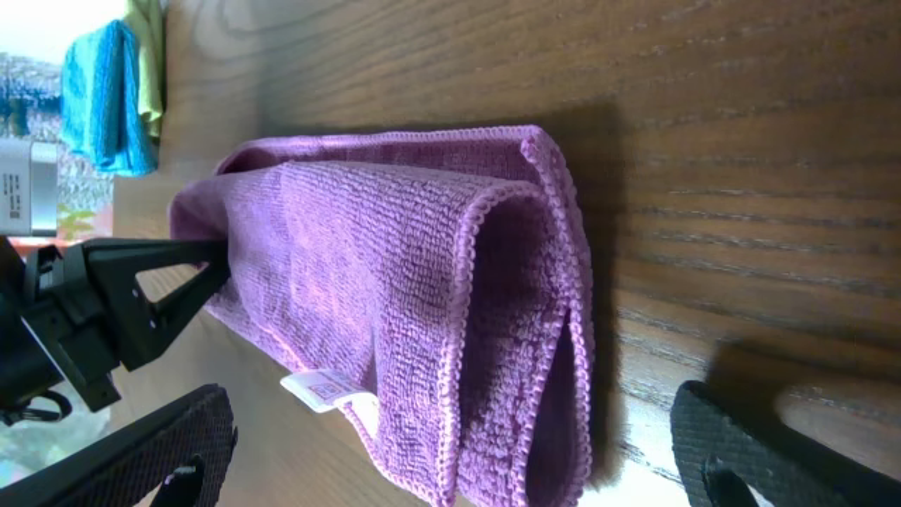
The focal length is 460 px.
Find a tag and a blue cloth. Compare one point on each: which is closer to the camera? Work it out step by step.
Tag: pixel (324, 387), depth ≈ 14.1 cm
Blue cloth: pixel (104, 134), depth ≈ 45.7 cm
Depths: 14.1 < 45.7
Answer: tag
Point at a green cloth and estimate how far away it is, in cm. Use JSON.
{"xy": [145, 33], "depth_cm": 46.5}
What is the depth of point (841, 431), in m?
0.079
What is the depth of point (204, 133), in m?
0.365
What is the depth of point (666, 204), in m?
0.100
